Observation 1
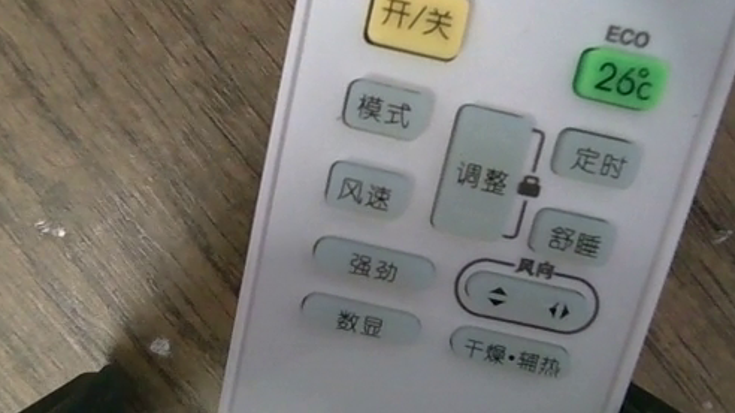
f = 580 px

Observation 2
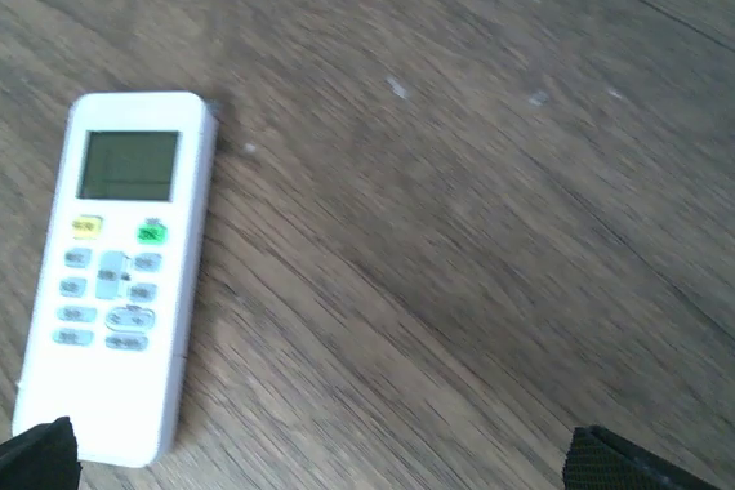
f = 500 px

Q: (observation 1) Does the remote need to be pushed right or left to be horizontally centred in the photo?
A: Left
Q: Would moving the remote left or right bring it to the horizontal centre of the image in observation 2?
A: Right
